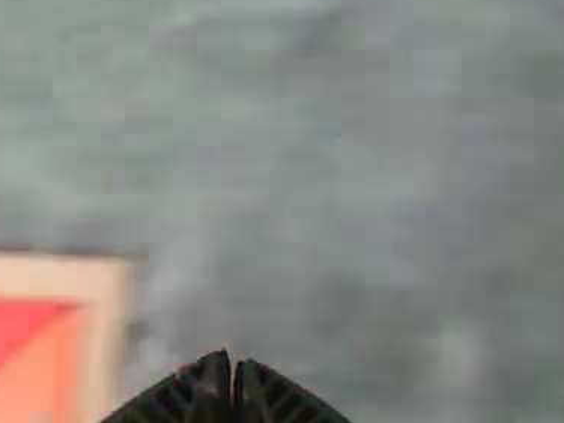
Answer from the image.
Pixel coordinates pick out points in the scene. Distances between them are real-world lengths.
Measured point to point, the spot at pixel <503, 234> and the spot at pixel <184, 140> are 0.085 m apart.
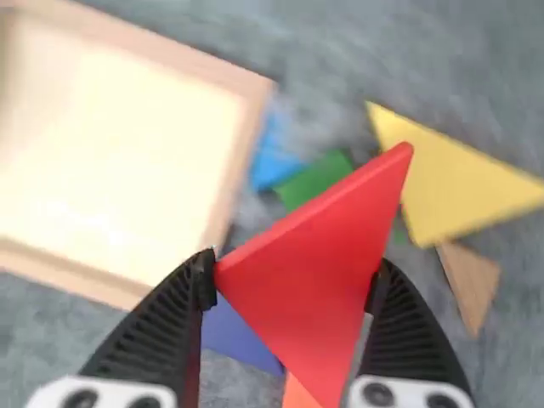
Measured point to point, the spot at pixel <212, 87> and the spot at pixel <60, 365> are 0.157 m apart.
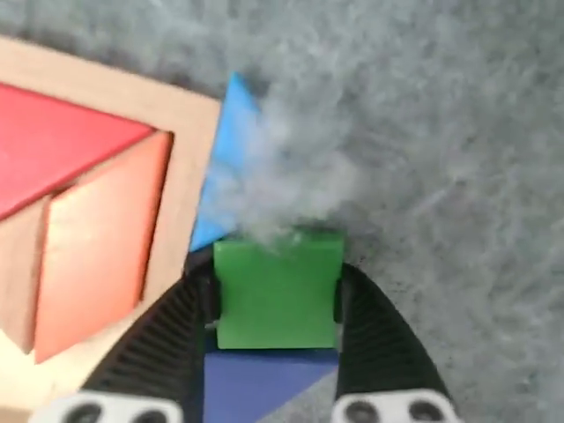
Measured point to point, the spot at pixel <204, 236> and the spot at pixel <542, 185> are 0.097 m apart.
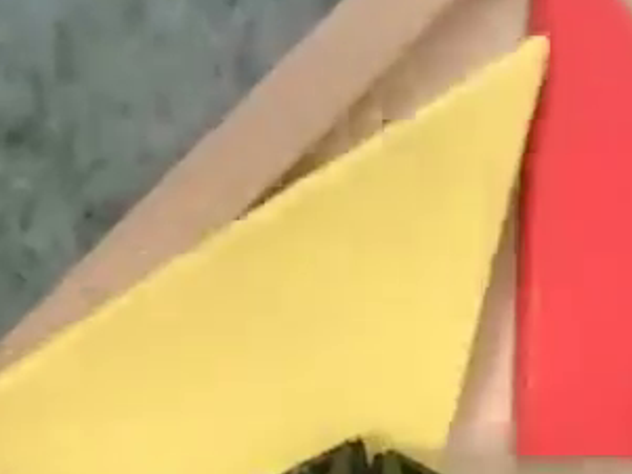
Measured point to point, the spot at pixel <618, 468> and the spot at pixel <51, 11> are 0.100 m apart.
